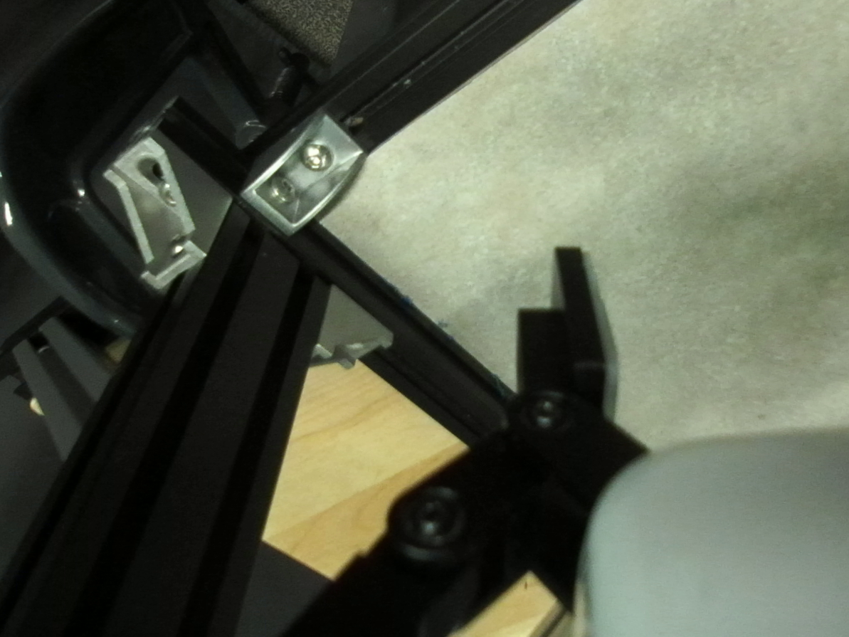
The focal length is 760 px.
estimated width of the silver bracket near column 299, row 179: 2.3 centimeters
